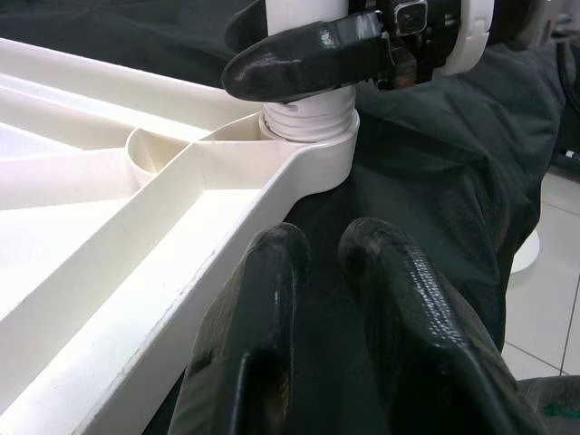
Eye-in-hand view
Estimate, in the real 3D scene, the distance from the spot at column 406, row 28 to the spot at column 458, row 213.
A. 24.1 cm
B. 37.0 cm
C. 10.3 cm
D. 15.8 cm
C
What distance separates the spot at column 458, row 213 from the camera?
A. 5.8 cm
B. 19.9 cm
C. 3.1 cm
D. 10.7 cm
B
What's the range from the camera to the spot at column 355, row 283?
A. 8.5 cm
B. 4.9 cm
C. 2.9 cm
A
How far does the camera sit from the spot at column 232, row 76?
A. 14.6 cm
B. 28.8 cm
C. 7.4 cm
A
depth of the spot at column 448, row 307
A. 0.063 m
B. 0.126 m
A
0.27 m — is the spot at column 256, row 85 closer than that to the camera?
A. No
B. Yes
B
